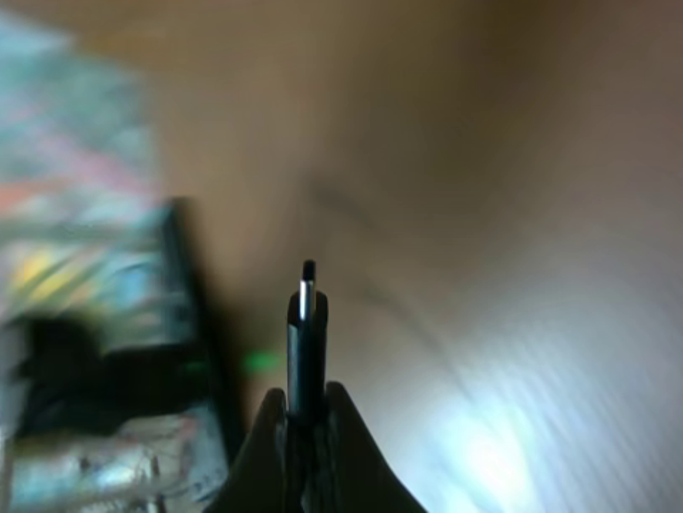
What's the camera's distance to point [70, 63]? 69.1 centimetres
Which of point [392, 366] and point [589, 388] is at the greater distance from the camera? point [392, 366]
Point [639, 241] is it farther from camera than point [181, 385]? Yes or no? no
